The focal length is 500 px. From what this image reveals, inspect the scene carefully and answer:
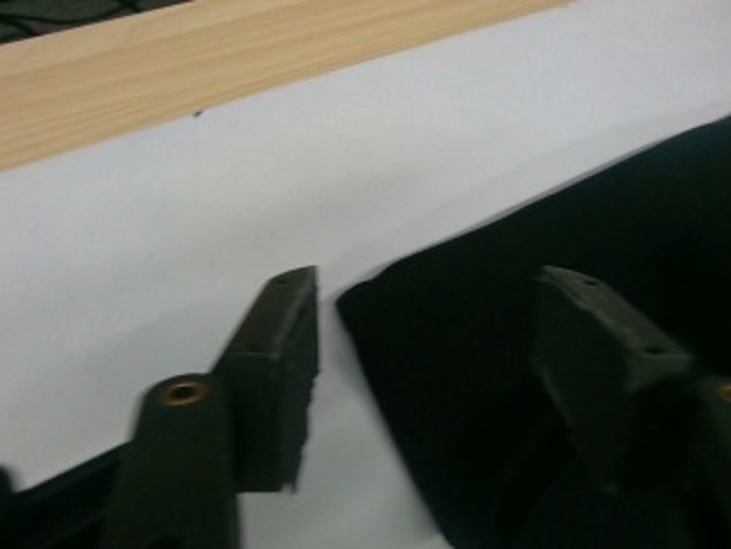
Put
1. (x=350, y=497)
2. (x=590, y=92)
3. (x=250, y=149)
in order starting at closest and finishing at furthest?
(x=350, y=497)
(x=250, y=149)
(x=590, y=92)

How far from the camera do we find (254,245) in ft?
0.606

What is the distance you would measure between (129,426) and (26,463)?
0.095 feet

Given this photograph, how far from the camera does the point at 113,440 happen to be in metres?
0.153

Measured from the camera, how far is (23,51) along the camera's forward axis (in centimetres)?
24.8

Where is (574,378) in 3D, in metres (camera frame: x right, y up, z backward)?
(0.037, -0.018, -0.085)

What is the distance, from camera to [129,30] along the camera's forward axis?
0.849 feet

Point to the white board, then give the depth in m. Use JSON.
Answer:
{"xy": [129, 229], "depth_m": 0.184}

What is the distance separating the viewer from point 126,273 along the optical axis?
0.177 m

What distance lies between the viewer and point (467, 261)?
0.179m

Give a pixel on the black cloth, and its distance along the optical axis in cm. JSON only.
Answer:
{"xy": [679, 284], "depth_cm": 18.3}

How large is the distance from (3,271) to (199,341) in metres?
0.073

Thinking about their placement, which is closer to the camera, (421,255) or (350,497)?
(350,497)

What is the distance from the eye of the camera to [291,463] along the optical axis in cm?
7.9

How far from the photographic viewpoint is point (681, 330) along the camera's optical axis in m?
0.175

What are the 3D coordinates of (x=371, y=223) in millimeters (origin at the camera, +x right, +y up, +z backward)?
(2, 20, -192)

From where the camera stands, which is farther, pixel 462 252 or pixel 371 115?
pixel 371 115

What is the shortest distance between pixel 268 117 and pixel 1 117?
0.409 feet

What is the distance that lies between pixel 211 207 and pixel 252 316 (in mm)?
118
